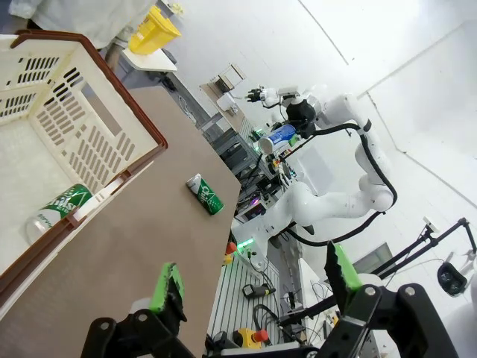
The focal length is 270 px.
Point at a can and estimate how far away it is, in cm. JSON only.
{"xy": [206, 195], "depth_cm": 82.5}
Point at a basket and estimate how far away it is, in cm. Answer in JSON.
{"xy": [156, 31], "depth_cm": 107.7}
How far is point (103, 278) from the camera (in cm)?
38.9
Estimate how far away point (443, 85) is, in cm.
357.5
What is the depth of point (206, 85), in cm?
269.4
